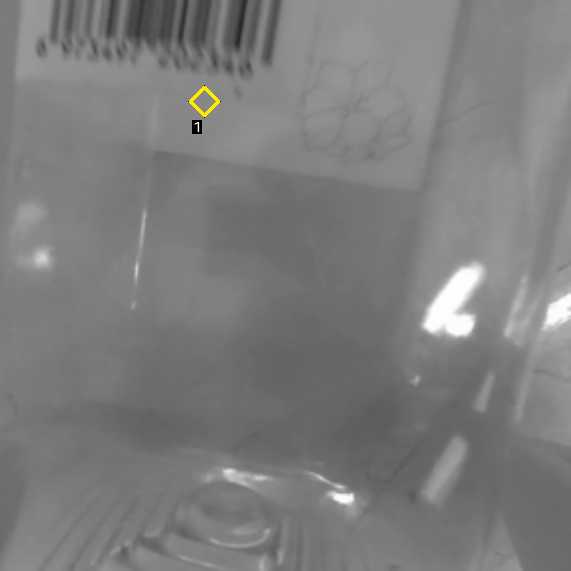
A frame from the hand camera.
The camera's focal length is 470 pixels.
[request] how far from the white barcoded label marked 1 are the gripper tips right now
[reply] Roughly 0.074 m.
